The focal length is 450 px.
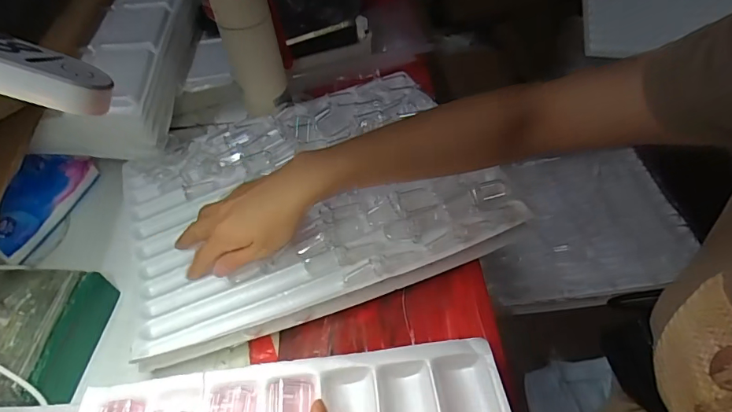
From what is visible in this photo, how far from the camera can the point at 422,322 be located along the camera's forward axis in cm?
43.0

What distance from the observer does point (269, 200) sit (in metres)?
0.377

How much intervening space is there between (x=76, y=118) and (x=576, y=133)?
1.676 ft

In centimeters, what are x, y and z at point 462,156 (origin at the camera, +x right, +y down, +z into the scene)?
(8.3, -4.3, 38.7)

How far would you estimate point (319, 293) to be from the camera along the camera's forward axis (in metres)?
0.401

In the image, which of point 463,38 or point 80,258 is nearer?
point 80,258

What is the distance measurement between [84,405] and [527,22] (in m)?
1.328

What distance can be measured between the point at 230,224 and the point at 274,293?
0.247 feet

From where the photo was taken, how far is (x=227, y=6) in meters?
0.504

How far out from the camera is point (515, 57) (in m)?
1.030

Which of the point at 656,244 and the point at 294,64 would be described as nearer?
the point at 294,64

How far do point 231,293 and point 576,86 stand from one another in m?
0.342

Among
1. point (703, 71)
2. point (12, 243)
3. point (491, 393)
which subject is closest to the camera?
point (703, 71)

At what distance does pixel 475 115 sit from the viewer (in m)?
0.370

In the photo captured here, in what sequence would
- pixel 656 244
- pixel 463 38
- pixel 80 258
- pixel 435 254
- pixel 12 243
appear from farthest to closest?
pixel 463 38 → pixel 656 244 → pixel 80 258 → pixel 12 243 → pixel 435 254

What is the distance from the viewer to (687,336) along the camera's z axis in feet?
0.890

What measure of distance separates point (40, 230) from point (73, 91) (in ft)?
1.497

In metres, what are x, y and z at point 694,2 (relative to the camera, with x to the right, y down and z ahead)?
(0.781, -0.484, 1.068)

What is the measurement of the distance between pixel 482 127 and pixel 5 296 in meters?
0.459

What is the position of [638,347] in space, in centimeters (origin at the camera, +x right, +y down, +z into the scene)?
(24.3, 12.7, 40.1)

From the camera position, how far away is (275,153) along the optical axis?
0.524 m

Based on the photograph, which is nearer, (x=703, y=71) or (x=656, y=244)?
(x=703, y=71)

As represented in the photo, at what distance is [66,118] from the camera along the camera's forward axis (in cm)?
49.7
